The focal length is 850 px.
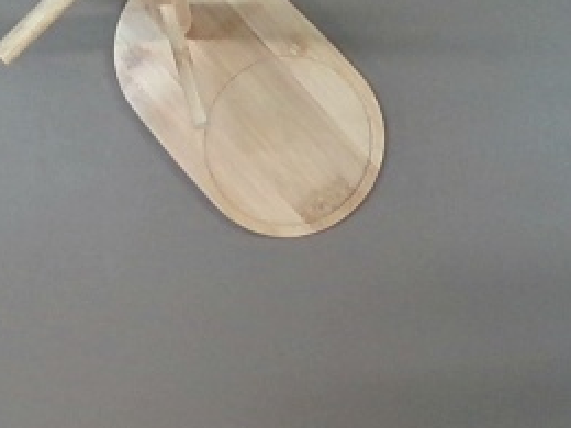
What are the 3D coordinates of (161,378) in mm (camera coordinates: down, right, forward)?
(124, -94, 629)

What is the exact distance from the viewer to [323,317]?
637 mm

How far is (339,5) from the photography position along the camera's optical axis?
0.63 meters

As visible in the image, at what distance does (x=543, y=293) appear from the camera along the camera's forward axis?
2.126 feet

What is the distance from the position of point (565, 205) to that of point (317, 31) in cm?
22.0

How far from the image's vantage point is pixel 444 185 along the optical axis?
25.23 inches

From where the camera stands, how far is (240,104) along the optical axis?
2.034ft

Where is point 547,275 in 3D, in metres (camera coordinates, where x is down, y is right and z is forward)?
(0.047, 0.191, 0.648)

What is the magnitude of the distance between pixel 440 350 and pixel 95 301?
26.0cm

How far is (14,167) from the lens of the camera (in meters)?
0.62

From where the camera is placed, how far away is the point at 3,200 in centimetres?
61.8

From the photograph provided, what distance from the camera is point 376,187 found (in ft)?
2.09

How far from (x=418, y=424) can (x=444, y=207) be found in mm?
164

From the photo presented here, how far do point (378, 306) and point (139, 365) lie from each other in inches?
7.25

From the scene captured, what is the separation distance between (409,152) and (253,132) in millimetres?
114

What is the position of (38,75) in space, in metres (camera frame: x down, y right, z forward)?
(-0.100, -0.180, 0.618)

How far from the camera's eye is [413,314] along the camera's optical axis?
0.64m

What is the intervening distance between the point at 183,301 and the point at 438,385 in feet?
0.66
